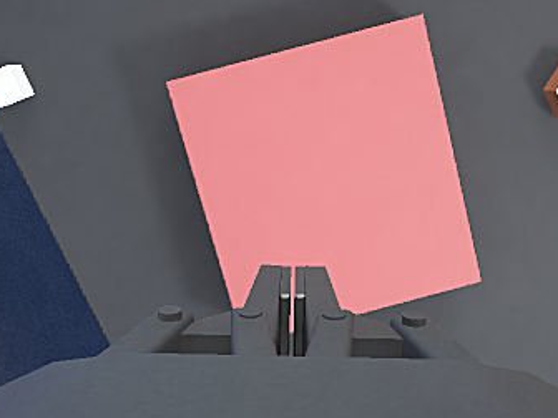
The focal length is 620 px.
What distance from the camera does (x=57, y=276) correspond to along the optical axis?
1162mm

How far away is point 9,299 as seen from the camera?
977 mm

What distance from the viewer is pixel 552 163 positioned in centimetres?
43.0

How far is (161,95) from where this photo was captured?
0.414 m

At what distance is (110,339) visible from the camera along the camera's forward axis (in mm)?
452

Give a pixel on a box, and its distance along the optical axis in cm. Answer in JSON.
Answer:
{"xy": [331, 168], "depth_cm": 38.3}

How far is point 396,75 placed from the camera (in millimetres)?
371

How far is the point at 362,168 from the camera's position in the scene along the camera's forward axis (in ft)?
1.258

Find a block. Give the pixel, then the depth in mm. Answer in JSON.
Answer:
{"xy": [5, 85], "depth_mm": 391}

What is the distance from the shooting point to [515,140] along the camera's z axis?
0.426 meters

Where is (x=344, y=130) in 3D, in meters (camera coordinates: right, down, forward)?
(0.040, -0.049, 0.378)

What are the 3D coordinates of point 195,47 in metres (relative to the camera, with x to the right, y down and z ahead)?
(-0.055, -0.107, 0.407)
